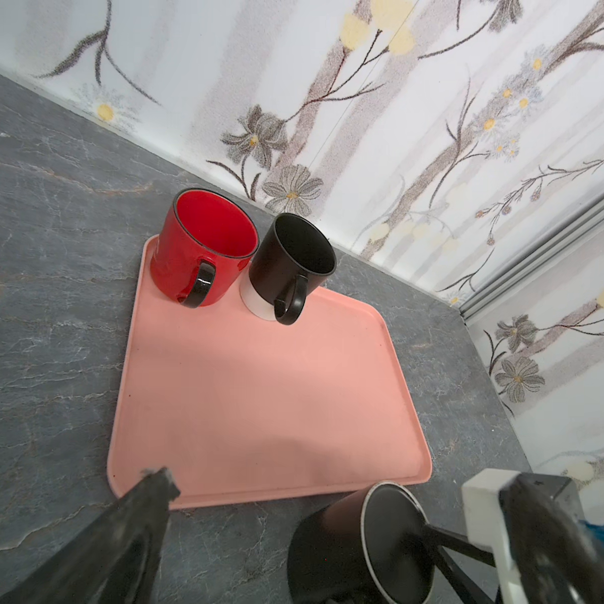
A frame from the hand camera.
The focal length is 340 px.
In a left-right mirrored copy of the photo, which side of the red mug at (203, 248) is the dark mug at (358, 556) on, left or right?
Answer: left
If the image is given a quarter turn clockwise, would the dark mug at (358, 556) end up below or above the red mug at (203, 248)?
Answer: below
